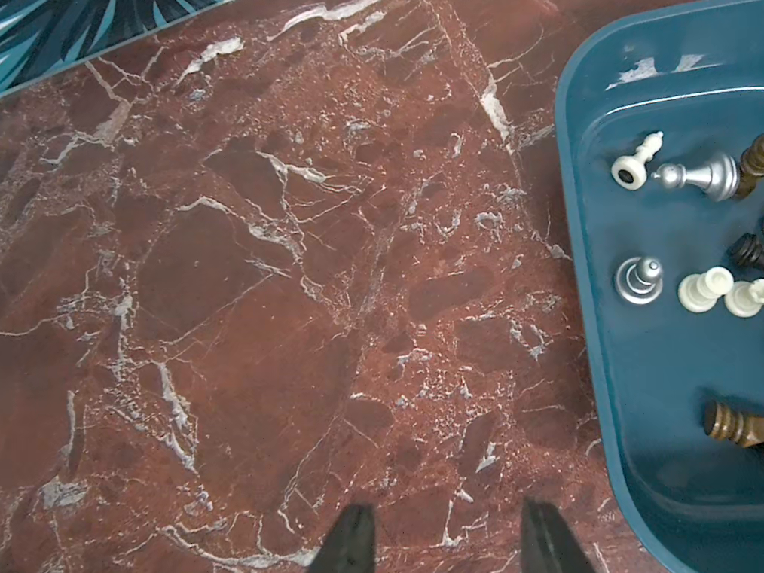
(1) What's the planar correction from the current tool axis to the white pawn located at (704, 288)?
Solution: Right 13.6 cm / down 5.4 cm
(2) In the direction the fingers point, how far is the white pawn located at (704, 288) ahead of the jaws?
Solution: Approx. 16.3 cm
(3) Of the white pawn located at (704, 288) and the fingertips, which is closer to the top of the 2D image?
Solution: The white pawn located at (704, 288)
